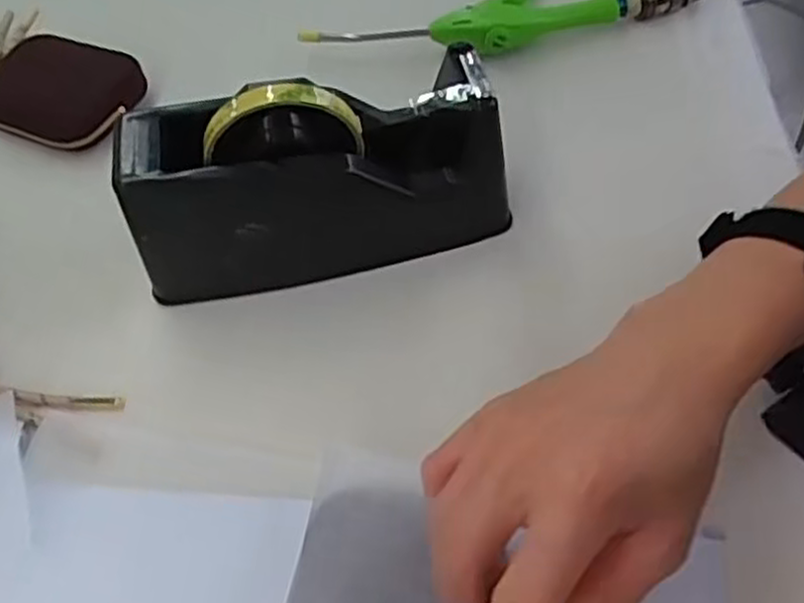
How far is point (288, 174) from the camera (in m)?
0.384
